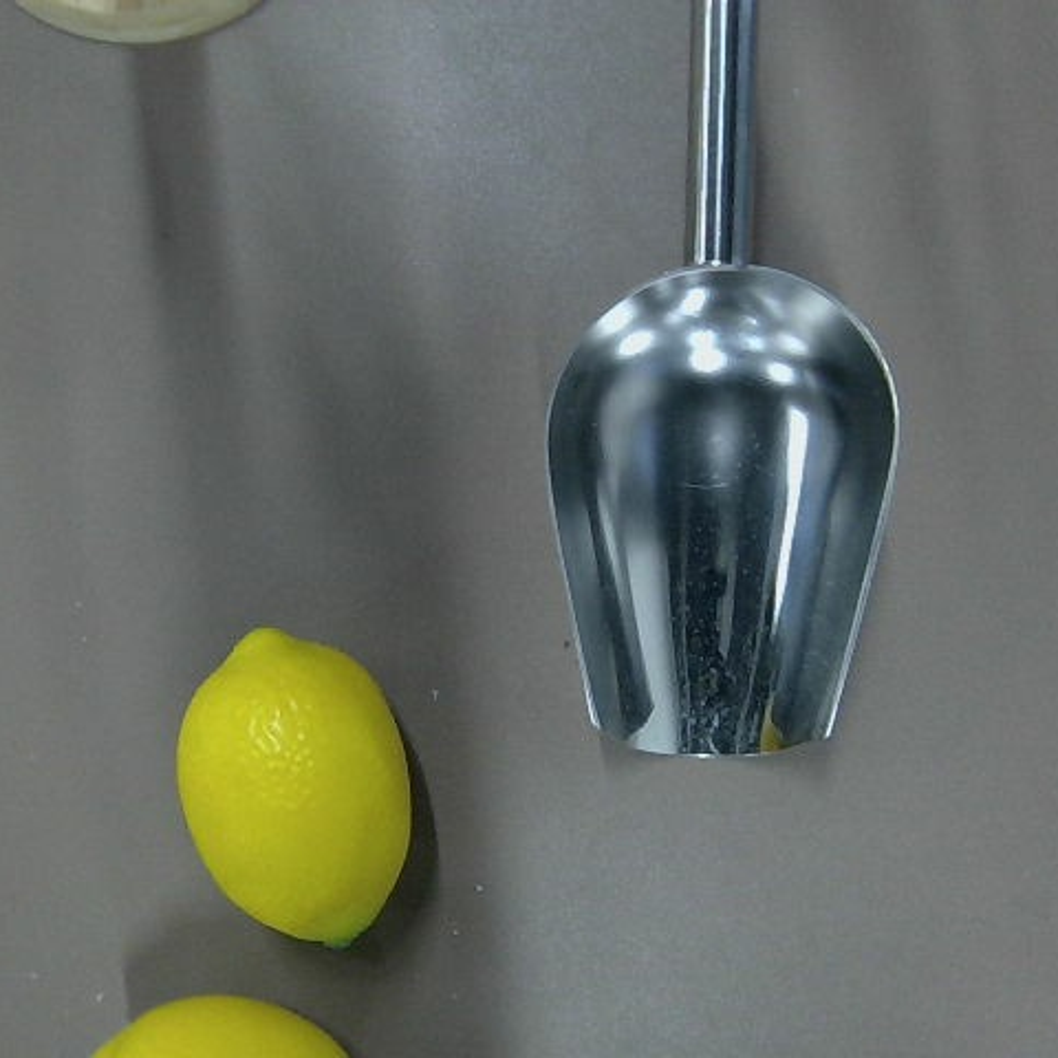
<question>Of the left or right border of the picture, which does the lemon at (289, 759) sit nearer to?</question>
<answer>left</answer>
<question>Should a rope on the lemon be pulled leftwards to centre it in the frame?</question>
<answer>no</answer>
